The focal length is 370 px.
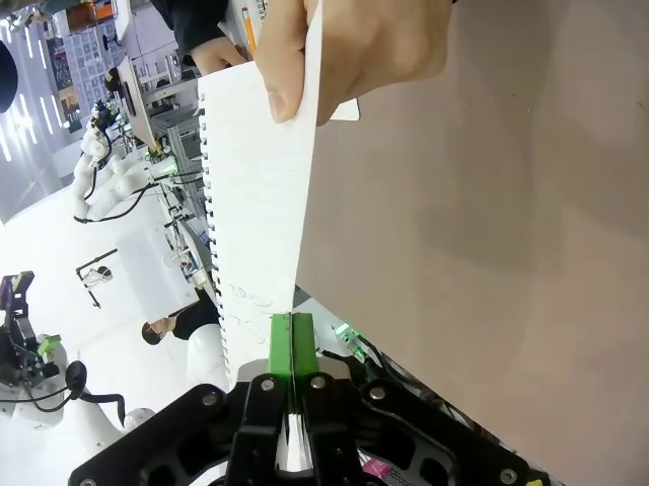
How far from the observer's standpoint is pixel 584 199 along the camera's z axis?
0.639 ft

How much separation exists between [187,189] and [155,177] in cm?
22.7

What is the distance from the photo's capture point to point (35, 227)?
2329 millimetres

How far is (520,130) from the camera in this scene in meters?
0.214

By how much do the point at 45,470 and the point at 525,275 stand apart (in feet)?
11.258

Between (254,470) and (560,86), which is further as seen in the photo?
(560,86)

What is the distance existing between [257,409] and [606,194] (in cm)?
22.4

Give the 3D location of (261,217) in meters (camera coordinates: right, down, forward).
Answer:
(-0.030, -0.016, 0.174)

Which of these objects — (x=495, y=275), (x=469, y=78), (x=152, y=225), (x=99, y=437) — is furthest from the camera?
(x=152, y=225)

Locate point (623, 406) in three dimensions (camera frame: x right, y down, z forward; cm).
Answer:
(24.3, 12.7, 20.9)

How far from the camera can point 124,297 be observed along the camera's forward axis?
2.500 metres

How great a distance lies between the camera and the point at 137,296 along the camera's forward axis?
2.227 m

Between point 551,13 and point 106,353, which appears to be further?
point 106,353

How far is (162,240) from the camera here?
234.5cm

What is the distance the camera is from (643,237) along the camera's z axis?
6.48 inches

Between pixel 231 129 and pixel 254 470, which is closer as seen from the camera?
pixel 254 470

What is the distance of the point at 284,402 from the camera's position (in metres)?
0.097

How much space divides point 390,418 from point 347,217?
378 mm

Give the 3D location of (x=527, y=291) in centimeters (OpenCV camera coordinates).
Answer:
(16.5, 3.3, 26.7)

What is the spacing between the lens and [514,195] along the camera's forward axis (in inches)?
9.60

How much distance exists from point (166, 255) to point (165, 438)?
8.108ft

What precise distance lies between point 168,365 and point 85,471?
2966 millimetres

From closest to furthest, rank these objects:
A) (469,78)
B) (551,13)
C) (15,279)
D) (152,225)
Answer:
(551,13) < (469,78) < (15,279) < (152,225)
